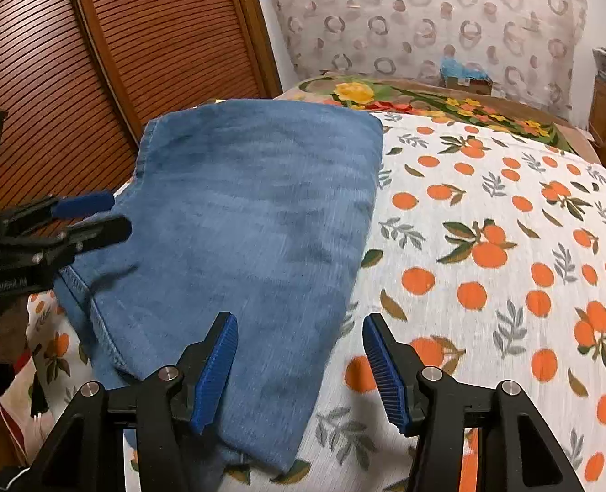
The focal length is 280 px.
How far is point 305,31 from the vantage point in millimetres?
1667

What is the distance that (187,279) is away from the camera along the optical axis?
154mm

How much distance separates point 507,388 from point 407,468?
61mm

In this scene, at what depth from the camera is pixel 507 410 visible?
0.053 m

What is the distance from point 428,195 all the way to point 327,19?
2.046 m

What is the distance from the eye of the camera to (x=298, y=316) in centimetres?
12.9

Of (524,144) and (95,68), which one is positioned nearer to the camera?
(524,144)

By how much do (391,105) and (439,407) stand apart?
3.669 feet

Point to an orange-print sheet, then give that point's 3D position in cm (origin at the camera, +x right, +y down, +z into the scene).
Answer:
[508,256], at (12.9, 0.6, 14.5)

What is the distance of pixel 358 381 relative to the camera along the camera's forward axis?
12.2 centimetres

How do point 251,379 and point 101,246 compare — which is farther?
point 101,246

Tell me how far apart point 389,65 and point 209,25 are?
1268 millimetres

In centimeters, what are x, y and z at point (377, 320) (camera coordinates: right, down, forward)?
(2.9, 2.9, 10.6)

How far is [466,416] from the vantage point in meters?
0.061

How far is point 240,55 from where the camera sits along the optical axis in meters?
1.049

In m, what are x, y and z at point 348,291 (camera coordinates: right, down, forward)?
(0.023, 0.023, 0.142)

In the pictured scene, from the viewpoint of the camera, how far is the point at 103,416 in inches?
2.05

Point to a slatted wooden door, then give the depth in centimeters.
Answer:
(97,50), 53.5 centimeters

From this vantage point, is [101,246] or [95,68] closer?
[101,246]
